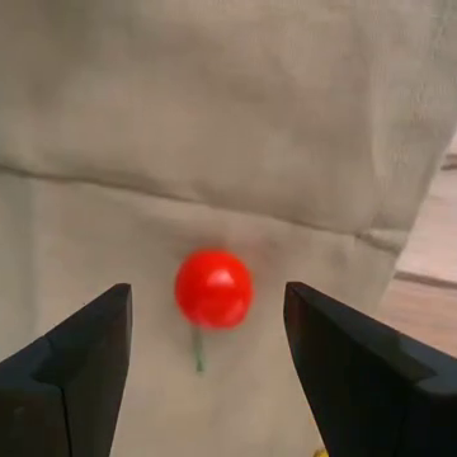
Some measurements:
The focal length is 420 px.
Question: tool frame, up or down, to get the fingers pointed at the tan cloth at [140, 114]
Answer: up

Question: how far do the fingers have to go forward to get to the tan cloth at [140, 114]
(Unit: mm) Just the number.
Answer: 31

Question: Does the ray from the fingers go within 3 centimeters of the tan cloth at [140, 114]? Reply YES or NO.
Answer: NO

